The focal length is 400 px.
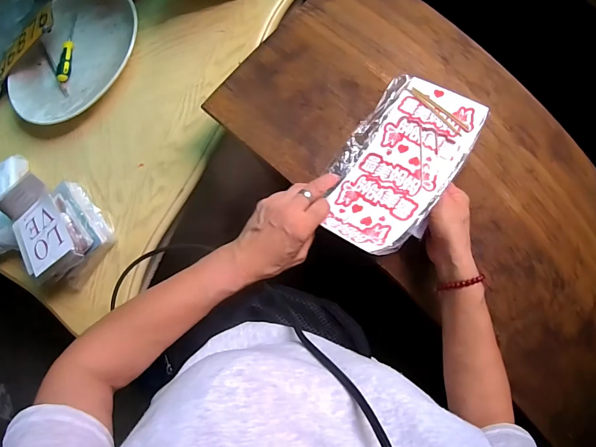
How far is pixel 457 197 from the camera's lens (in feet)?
1.41

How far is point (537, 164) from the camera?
1.584 feet

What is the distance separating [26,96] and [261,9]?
491mm

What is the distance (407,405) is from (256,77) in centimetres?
44.6

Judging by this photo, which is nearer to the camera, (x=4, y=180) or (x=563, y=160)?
(x=563, y=160)

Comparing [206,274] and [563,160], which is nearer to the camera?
[206,274]

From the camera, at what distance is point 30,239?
0.53 metres

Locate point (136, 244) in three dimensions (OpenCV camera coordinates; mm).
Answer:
(-266, 33, 620)

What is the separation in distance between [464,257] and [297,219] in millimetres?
183

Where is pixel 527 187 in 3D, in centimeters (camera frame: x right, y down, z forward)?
(31.7, -5.4, 48.1)

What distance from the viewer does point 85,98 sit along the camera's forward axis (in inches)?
25.12

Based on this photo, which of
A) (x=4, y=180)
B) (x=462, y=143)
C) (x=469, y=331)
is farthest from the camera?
(x=4, y=180)

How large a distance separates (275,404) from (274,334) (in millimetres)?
138

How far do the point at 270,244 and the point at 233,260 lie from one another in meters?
0.04

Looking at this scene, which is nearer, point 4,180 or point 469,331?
point 469,331

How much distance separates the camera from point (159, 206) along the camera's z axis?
619 millimetres

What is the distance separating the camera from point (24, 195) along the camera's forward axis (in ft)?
1.75

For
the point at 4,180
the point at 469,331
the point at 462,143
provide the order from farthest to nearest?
the point at 4,180
the point at 462,143
the point at 469,331

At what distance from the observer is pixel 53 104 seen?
25.06 inches

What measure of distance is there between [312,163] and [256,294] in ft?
0.60

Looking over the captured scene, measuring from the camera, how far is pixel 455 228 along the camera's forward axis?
15.97 inches

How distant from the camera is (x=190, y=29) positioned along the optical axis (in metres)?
0.64

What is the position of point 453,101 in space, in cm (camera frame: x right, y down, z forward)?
(20.0, -15.8, 46.6)
